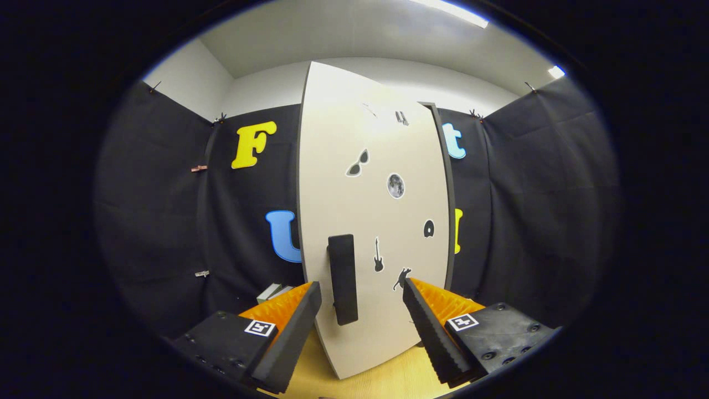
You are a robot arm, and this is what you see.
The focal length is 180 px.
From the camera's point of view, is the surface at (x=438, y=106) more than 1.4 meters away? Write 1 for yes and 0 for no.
0
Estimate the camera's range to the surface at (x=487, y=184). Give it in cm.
94.9 centimeters.
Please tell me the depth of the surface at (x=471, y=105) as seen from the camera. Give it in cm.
97.1 centimeters.
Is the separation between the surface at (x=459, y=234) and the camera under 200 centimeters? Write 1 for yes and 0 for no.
1
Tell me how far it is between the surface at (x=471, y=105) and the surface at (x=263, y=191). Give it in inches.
60.6 inches.
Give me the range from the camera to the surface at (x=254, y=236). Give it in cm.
75.4 centimeters.
